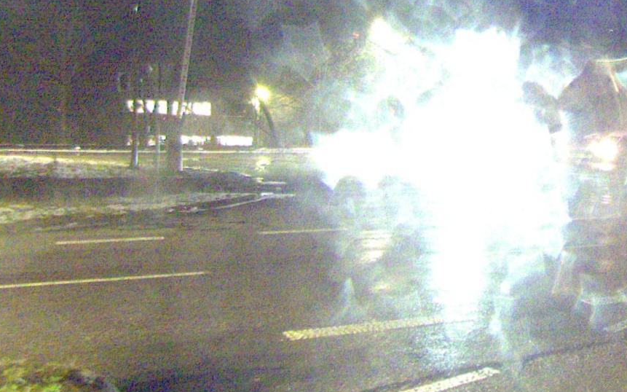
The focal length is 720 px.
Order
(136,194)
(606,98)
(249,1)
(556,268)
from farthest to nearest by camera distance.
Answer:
(606,98), (249,1), (136,194), (556,268)

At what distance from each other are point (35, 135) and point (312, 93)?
17962 mm

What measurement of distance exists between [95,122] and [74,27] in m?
5.86

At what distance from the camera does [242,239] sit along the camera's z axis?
11.0 m

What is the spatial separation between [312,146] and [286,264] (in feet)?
129

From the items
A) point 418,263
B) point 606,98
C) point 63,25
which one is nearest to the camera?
point 418,263

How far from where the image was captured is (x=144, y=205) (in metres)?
15.1

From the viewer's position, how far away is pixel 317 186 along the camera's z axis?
68.7 ft

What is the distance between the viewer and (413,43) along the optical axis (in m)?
56.8

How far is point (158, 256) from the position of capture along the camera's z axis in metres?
9.86

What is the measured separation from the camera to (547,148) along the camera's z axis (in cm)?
4848

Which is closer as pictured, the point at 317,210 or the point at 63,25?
the point at 317,210

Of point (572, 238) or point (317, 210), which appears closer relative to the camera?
point (572, 238)

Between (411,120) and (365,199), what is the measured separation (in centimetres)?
3787

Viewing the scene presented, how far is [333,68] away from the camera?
48508mm

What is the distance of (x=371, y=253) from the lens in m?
9.90

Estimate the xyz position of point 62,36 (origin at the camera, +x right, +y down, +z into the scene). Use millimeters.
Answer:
(-14850, -9430, 47546)

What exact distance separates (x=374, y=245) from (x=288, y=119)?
56.3 metres

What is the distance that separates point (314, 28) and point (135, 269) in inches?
1815

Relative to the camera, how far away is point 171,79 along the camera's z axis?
26791 mm

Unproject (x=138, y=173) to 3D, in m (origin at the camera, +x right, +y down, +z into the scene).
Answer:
(-5.37, -0.75, 24.56)

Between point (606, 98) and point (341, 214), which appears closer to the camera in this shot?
point (341, 214)

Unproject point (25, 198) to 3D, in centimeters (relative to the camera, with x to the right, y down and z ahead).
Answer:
(-505, 1, 1442)
